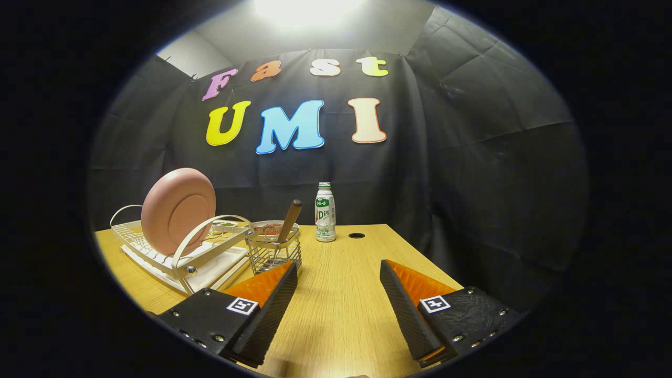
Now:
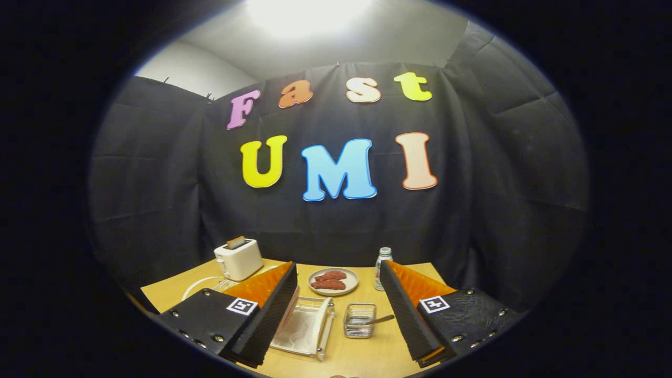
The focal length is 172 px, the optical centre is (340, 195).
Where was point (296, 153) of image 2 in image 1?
[257, 114]
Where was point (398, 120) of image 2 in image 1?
[354, 89]
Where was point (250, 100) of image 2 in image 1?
[227, 76]
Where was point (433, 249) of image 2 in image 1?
[389, 209]
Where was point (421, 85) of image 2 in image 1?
[380, 65]
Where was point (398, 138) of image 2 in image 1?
[350, 102]
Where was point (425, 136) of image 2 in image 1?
[376, 101]
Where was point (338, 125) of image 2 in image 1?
[298, 92]
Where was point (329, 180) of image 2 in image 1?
[281, 134]
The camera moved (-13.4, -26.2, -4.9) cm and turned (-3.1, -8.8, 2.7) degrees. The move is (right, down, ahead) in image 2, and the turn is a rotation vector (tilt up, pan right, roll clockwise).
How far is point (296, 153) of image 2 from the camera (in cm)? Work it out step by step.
In image 1: (257, 114)
Lens distortion: too large to triangulate
Depth ≈ 79.0 cm
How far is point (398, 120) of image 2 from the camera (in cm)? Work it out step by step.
In image 1: (354, 89)
Lens distortion: too large to triangulate
Depth ≈ 70.6 cm
